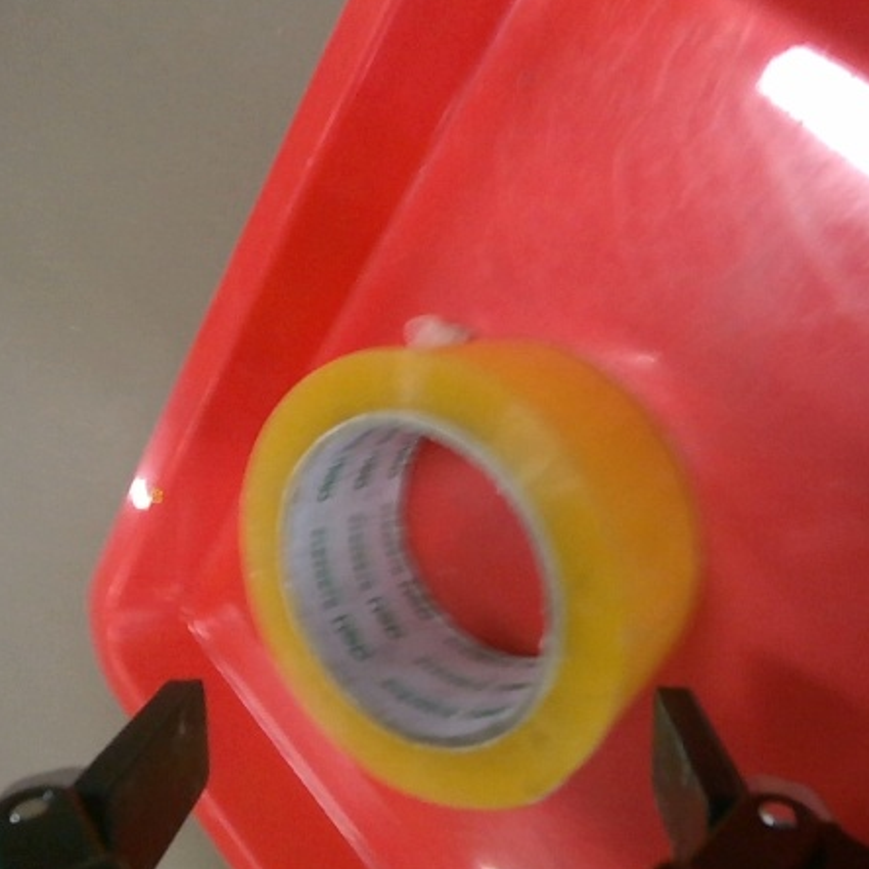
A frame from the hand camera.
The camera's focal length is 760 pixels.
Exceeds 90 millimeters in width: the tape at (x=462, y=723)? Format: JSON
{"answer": true}
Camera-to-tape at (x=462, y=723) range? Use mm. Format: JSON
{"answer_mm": 186}
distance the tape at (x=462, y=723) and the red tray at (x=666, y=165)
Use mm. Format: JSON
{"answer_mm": 143}
